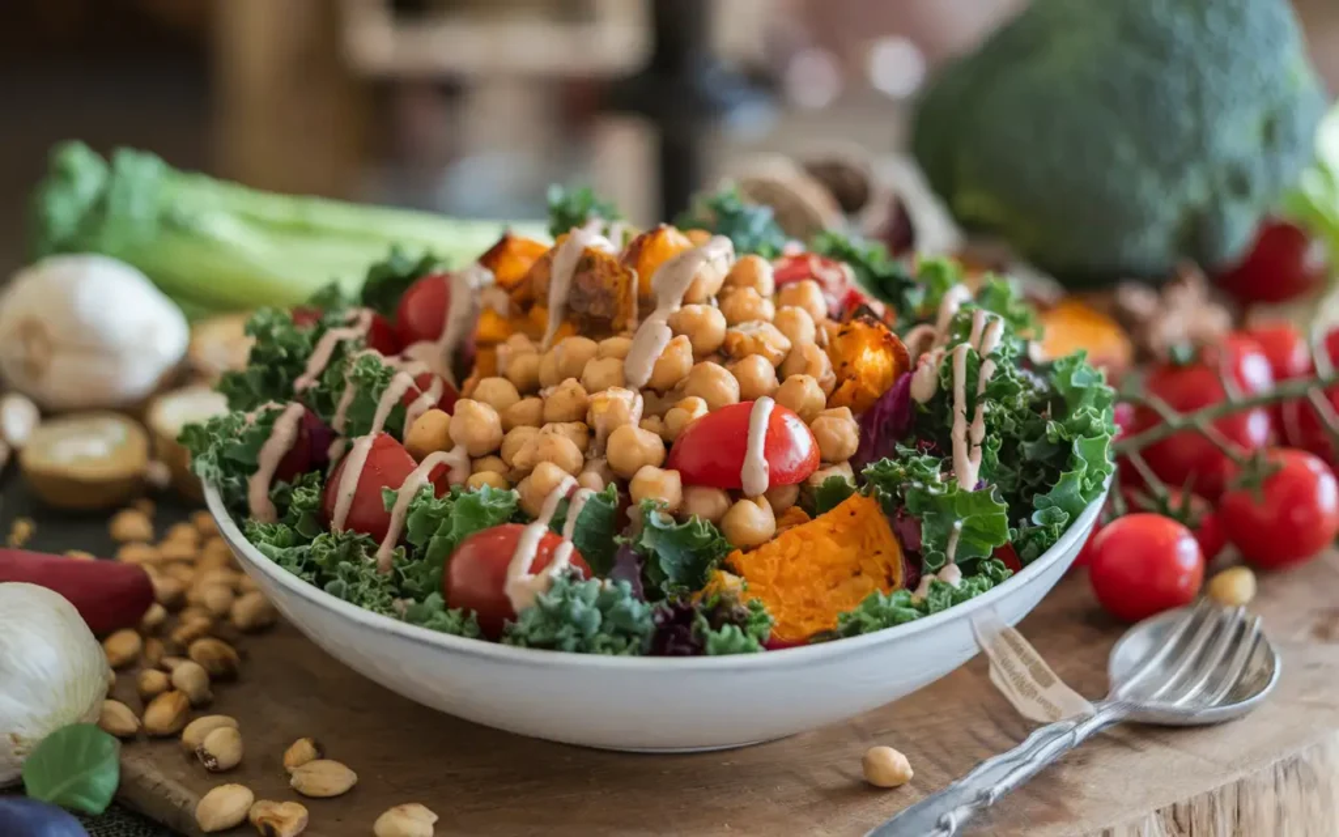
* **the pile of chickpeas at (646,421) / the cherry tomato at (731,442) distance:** 27 mm.
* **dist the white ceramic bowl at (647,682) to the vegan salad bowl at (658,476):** 50 mm.
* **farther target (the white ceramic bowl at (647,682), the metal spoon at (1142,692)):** The metal spoon.
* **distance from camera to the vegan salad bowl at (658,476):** 442 mm.
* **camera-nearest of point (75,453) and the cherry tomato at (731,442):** The cherry tomato at (731,442).
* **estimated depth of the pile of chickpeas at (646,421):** 463 mm.
